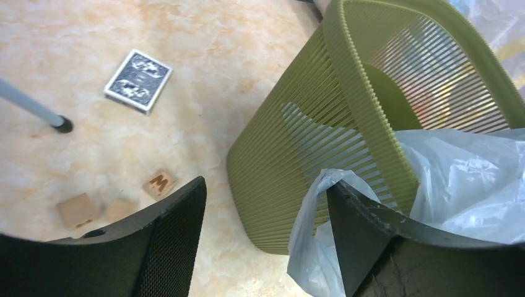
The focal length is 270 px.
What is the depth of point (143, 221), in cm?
8.5
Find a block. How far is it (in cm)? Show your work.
Location: (77, 210)
Edge pixels: (71, 198), (83, 224)
Size in the image = √((83 − 71)² + (224 − 198)²) = 29 px
Actual size ≈ 3.2 cm
Depth = focal length × actual size ÷ size in the image = 270 × 3.2 ÷ 29 = 29.8 cm
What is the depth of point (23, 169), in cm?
30.9
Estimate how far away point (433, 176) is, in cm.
13.9
